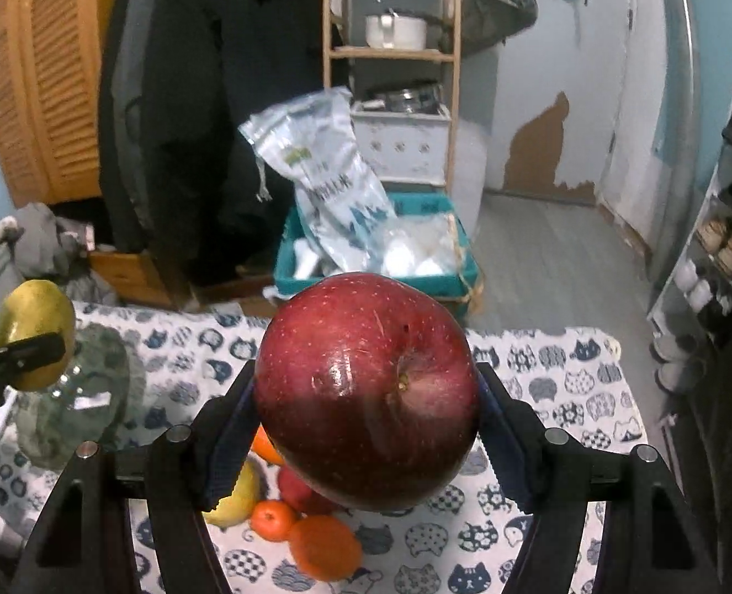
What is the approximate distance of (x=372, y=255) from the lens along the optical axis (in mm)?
609

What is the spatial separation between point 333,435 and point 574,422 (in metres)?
0.373

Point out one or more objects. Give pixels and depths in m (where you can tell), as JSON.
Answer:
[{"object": "dark red apple", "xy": [366, 393], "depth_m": 0.082}, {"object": "yellow fruit", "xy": [236, 498]}]

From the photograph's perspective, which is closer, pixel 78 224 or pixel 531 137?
pixel 78 224

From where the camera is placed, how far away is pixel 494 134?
4.551 feet

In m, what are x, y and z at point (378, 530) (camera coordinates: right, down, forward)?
(0.012, 0.228, 0.275)

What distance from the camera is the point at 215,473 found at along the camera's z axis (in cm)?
6.8

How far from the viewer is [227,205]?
0.678 m

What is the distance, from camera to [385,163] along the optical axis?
0.734 metres

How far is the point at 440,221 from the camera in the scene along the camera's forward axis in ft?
1.745

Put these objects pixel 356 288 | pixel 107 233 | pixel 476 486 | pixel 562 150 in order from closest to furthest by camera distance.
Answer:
pixel 356 288
pixel 476 486
pixel 107 233
pixel 562 150

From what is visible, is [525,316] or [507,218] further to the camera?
[507,218]

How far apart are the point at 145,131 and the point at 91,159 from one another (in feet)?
1.117

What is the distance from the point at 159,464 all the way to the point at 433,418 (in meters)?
0.071

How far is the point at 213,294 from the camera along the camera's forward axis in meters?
0.899

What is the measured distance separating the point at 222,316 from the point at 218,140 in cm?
36.1

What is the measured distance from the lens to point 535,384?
1.241 ft

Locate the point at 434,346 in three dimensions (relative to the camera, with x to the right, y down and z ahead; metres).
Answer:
(0.020, 0.014, 0.096)
